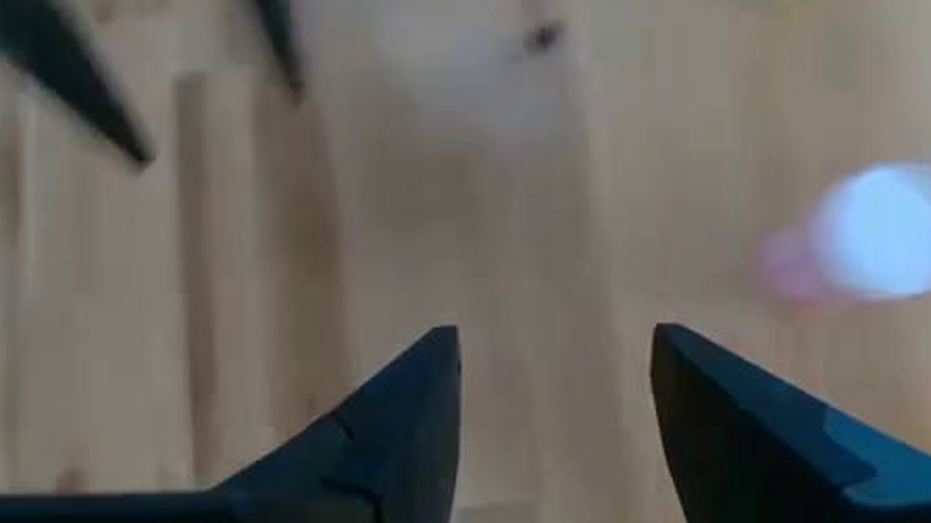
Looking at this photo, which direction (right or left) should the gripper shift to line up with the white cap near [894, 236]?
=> right
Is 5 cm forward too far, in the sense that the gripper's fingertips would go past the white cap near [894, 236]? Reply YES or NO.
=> YES
